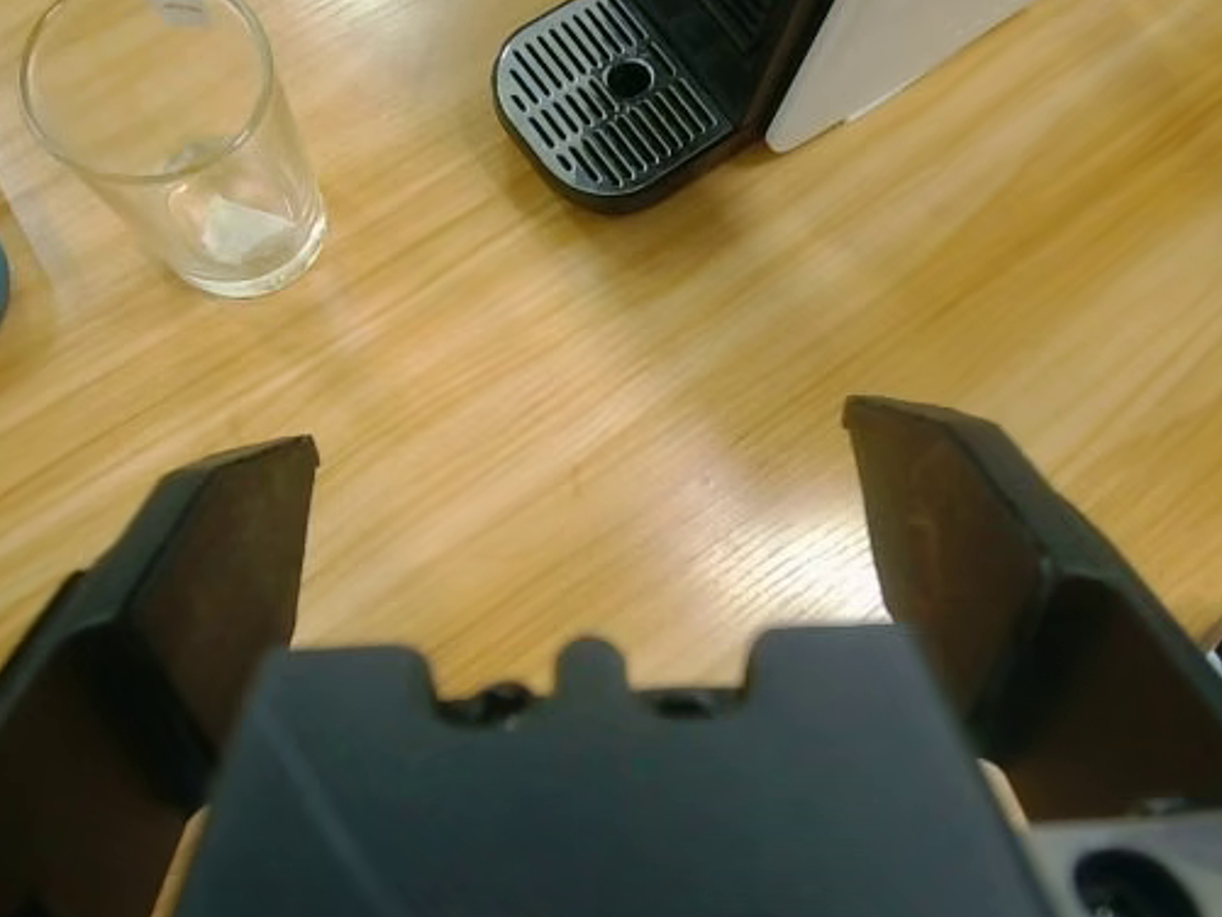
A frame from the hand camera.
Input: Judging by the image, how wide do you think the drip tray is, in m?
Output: 0.086 meters
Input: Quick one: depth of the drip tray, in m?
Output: 0.289 meters
